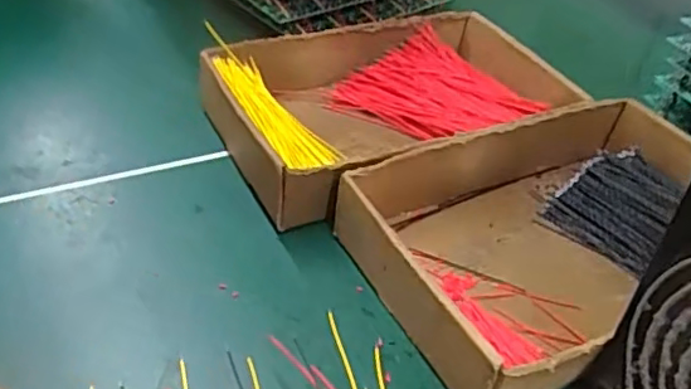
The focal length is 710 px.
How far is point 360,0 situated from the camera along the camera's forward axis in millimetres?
625

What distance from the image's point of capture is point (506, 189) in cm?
46.4

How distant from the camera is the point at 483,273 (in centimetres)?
40.1

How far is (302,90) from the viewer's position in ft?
1.735

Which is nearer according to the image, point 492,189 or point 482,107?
point 492,189

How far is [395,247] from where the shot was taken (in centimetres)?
34.9

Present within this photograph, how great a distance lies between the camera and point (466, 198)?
17.97 inches

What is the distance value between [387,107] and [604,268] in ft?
0.628

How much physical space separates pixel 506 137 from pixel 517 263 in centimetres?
8.3

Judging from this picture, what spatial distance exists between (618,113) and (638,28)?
63.2 centimetres

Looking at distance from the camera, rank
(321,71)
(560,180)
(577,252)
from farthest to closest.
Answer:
1. (321,71)
2. (560,180)
3. (577,252)

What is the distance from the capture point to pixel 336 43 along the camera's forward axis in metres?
0.537

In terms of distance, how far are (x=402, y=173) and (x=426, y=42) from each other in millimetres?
181

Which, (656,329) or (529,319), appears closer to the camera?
(656,329)

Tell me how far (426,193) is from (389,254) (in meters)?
0.084

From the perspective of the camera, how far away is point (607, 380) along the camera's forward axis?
0.331m

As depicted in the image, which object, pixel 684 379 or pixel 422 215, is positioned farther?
pixel 422 215

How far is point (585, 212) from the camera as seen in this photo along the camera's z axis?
0.453 meters

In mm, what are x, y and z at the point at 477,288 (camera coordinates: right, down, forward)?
(73, 52, 393)

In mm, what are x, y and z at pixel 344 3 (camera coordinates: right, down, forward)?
(-1, -166, 616)

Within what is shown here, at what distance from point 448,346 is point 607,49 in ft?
2.951

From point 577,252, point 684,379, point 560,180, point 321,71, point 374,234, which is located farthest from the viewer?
point 321,71

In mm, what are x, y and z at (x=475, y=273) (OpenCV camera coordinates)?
(73, 44, 400)
